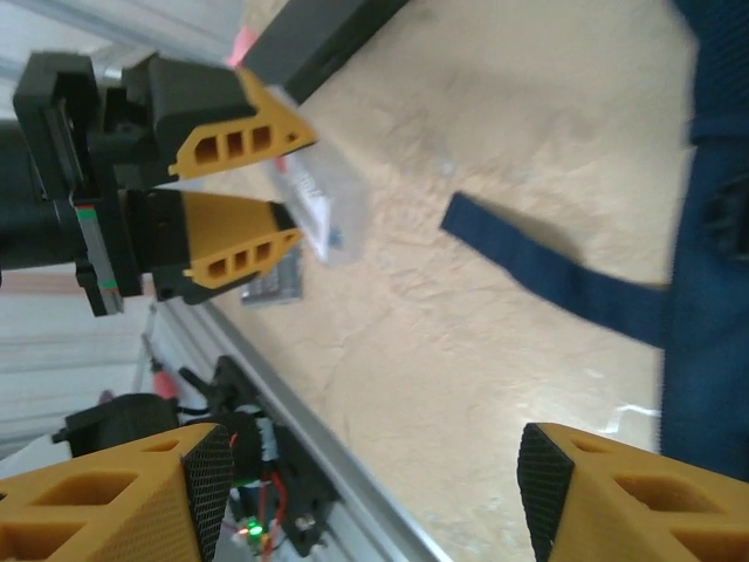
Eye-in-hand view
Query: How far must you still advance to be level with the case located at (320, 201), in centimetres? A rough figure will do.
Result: 11 cm
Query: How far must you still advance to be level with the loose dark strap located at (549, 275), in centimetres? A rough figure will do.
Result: 14 cm
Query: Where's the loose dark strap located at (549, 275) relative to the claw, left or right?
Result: right
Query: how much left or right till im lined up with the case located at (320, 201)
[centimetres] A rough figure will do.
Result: 2 cm to the left
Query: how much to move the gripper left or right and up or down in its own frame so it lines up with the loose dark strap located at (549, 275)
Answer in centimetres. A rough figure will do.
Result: 8 cm to the right, 3 cm down
